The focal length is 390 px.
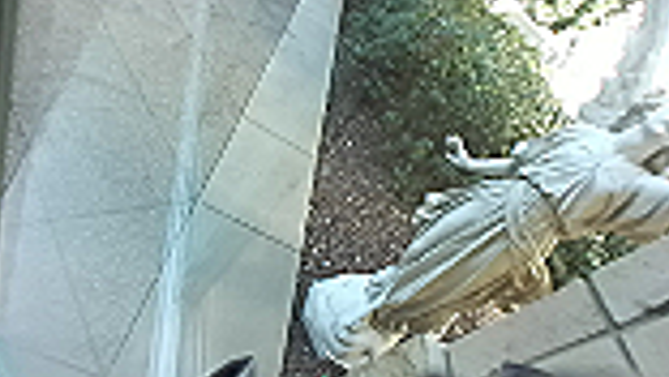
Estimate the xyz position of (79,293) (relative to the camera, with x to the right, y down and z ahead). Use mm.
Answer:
(-668, 276, 990)

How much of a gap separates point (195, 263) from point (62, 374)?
0.417 meters

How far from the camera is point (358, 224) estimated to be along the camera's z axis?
5.357 feet

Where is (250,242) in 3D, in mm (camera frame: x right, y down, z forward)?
(-290, 187, 1332)

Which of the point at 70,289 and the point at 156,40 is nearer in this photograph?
the point at 70,289

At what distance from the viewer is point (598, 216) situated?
88.1 cm

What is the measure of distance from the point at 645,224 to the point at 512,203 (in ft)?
0.863

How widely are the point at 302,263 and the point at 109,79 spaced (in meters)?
0.953

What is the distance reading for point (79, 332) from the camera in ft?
3.139

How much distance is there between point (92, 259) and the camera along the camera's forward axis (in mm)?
1043

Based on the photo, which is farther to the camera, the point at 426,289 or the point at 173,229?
the point at 173,229

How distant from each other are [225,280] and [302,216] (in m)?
0.423

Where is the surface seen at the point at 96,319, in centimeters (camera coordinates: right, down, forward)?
(-61.8, 34.1, 98.3)

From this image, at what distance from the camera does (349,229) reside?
1.597 meters

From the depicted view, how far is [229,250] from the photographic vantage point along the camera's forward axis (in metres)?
1.269

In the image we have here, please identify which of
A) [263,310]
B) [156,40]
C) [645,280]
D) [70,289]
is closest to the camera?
[645,280]

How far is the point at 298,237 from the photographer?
56.84 inches

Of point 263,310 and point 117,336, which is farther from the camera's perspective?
point 263,310

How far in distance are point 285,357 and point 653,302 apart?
0.955 m

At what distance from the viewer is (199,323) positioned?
1.091m

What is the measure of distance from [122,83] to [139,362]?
0.957 m

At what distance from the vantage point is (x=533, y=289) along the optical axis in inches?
39.68

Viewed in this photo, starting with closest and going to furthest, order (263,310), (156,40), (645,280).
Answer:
(645,280)
(263,310)
(156,40)
